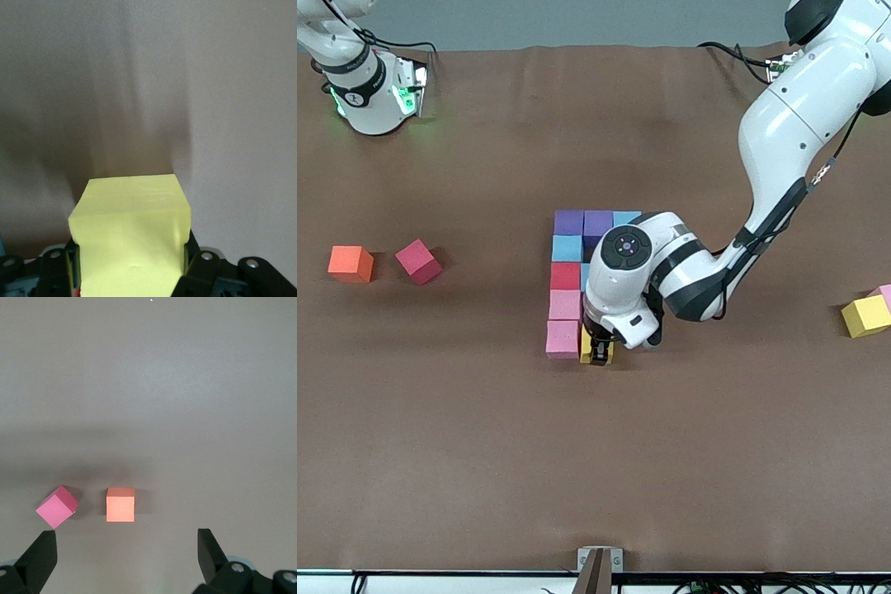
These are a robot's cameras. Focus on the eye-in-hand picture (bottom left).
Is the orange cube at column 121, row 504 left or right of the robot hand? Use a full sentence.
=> Aligning the TCP with the orange cube at column 121, row 504 requires a shift to the left.
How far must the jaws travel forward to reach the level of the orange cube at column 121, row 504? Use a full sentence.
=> The along-axis distance from the fingertips to the orange cube at column 121, row 504 works out to 354 mm.
